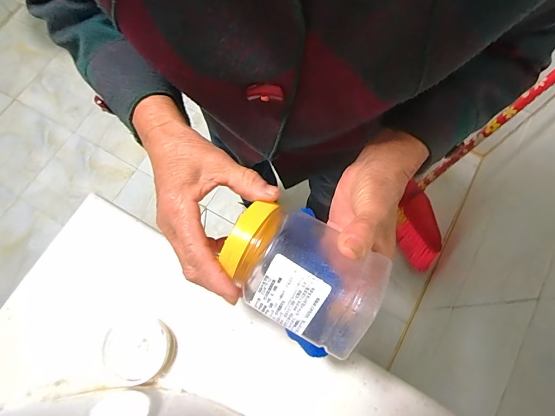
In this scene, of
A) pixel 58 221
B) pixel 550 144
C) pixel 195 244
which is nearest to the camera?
pixel 195 244

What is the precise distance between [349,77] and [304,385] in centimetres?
27.1

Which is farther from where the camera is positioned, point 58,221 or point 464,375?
point 58,221

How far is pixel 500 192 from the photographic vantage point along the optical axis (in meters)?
0.889

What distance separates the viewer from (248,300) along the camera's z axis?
0.785ft

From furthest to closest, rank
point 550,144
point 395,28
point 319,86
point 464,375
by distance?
point 550,144 > point 464,375 > point 319,86 > point 395,28

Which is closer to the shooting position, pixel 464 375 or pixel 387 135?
pixel 387 135

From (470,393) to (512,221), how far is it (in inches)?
15.15

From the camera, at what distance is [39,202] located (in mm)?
1171

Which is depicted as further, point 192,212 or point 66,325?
point 66,325

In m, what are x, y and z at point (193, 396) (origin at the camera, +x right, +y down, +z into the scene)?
(-0.078, 0.175, 0.323)

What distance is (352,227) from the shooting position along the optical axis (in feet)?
0.780

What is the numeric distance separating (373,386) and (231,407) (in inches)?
5.18

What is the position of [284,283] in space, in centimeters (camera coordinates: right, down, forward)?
(0.4, 4.8, 22.1)

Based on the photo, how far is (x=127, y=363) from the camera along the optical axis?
1.057ft

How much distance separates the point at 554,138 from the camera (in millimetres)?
758

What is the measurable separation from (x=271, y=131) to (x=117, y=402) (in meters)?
0.281

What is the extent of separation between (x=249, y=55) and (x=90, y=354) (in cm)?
31.1

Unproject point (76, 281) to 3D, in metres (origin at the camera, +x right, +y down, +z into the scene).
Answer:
(-0.212, 0.078, 0.367)

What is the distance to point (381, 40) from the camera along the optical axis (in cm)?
21.0

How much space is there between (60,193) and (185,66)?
115.8 centimetres

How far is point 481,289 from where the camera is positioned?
0.730 meters

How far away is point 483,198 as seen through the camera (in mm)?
972
